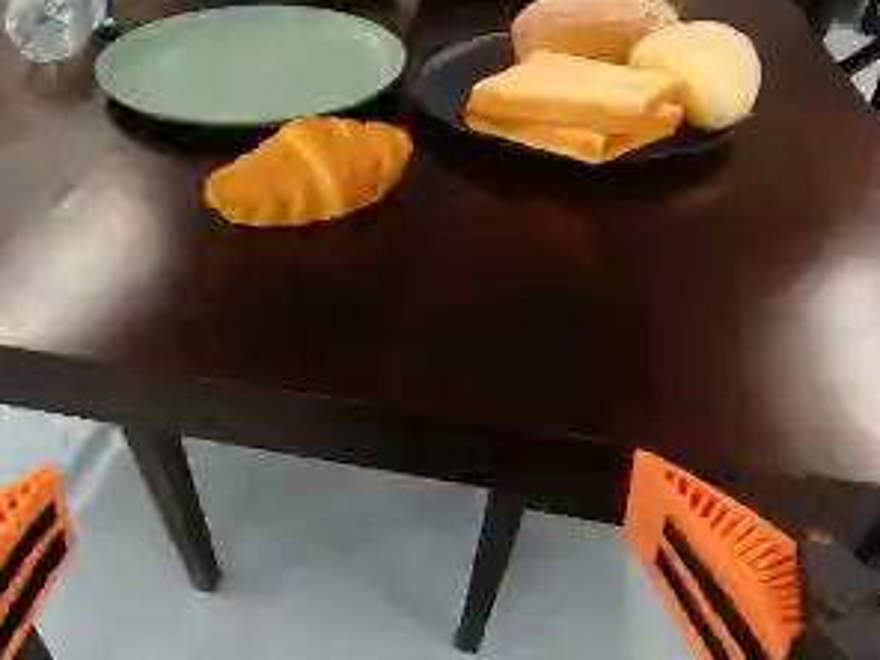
**Question:** The croissant @ [307, 170] is not as close as the sandwich @ [578, 105] to which side edge of the photo, left or right?
**Answer:** right

**Question:** Were this image turned on its side counterclockwise, would the sandwich @ [578, 105] be shown above or below the croissant @ [307, 170]?
**Answer:** above

